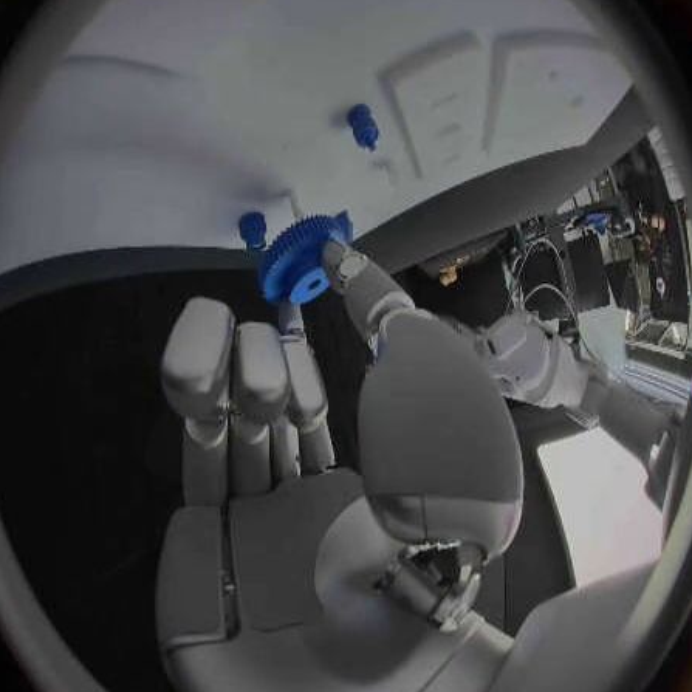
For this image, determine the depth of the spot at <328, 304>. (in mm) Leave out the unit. 1069
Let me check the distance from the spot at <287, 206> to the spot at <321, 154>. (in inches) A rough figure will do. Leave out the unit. 2
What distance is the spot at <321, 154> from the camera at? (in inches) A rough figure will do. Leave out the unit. 4
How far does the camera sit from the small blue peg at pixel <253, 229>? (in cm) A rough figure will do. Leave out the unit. 14
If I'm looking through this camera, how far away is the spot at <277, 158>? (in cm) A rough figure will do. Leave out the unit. 10
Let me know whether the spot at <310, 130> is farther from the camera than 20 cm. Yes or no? No.
